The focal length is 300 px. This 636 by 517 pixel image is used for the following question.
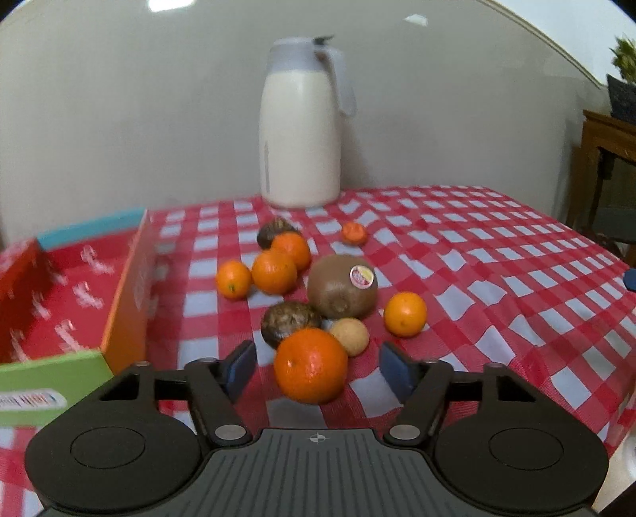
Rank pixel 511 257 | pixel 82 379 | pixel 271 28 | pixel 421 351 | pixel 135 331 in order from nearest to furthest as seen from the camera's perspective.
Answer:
pixel 82 379 → pixel 135 331 → pixel 421 351 → pixel 511 257 → pixel 271 28

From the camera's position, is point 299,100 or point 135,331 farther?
point 299,100

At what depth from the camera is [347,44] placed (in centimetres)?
42.0

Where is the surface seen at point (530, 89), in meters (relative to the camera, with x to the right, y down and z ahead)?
(0.604, -0.525, 0.549)

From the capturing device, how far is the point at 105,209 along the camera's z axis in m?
0.440

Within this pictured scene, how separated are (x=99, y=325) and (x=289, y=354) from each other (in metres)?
0.176

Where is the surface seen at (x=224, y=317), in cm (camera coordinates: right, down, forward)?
(-7.1, 3.3, 22.0)

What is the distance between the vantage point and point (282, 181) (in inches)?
15.93

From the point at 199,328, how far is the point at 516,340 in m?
0.240

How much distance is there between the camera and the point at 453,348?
0.188m

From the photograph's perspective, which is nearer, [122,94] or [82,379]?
[82,379]

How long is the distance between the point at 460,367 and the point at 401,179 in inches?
19.60

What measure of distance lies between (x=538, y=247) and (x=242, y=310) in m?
0.394

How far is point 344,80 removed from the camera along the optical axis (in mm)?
316

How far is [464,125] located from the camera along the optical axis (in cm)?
56.1

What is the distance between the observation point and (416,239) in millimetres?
339

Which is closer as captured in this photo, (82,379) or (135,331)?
(82,379)

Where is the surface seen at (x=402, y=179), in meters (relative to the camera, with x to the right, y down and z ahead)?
(0.181, -0.201, 0.587)

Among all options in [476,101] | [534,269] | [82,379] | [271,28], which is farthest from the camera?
[476,101]

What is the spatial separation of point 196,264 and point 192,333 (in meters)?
0.107

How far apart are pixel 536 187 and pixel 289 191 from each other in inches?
31.95

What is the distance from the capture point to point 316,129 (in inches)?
14.57

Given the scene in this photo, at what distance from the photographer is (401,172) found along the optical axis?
57.8cm
